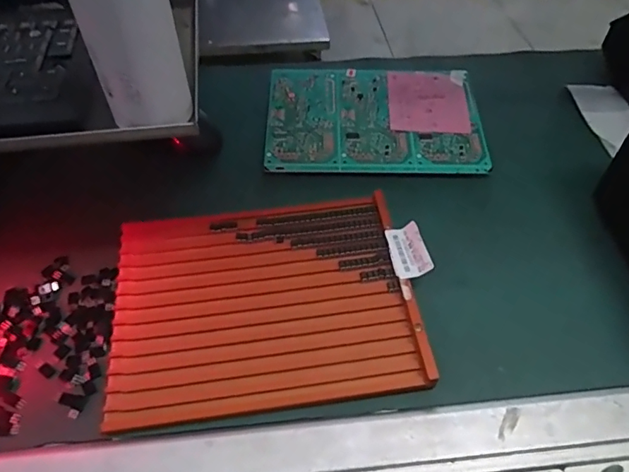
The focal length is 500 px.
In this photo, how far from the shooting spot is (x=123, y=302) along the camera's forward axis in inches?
15.95

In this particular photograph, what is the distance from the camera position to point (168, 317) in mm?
398

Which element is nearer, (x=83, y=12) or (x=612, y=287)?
(x=83, y=12)

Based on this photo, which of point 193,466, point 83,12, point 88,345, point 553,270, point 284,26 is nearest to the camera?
point 83,12

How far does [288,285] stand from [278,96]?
226 millimetres

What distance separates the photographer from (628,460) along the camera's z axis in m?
0.34

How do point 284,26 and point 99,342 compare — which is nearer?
point 99,342

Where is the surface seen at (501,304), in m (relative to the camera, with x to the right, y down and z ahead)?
(0.158, 0.058, 0.425)

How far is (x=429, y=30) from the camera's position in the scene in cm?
187.6

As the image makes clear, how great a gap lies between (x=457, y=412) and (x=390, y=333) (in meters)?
0.07

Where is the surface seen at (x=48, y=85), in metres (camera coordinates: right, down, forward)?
(-0.173, -0.098, 0.327)

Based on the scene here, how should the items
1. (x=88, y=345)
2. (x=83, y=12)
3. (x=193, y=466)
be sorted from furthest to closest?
1. (x=88, y=345)
2. (x=193, y=466)
3. (x=83, y=12)

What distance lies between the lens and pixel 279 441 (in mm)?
349

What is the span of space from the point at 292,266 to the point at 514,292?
18.9 cm

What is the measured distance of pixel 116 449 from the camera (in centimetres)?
34.0

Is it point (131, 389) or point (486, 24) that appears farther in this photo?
point (486, 24)

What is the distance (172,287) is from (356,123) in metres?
0.25

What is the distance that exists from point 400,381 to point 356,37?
1569 millimetres

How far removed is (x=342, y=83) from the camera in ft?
1.81

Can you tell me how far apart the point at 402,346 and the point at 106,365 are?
0.22m

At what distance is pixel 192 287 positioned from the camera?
1.361 ft

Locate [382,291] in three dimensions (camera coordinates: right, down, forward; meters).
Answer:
(0.055, 0.045, 0.410)

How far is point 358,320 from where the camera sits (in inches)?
15.72
